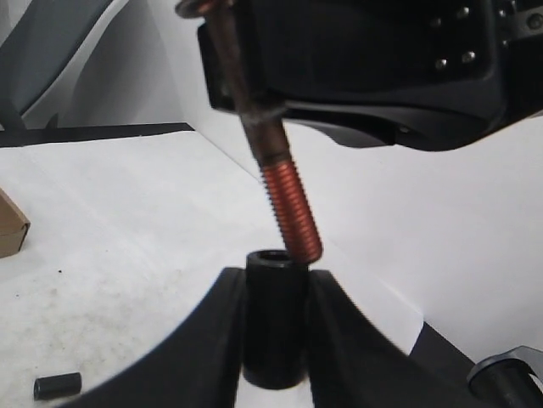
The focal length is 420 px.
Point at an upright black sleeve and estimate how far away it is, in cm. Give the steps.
Position in the image: (275, 326)
Endpoints: (273, 389), (278, 250)
Size in pixels = √((278 - 273)² + (389 - 250)²) = 139 px
Physical size ≈ 3.5 cm
Distance from the camera = focal length × physical size / size in pixels = 420 × 3.5 / 139 = 10.6 cm
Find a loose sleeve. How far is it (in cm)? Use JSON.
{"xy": [58, 385], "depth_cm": 34.9}
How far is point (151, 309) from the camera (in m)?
0.475
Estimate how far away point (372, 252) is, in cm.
76.8
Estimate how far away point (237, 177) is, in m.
0.844
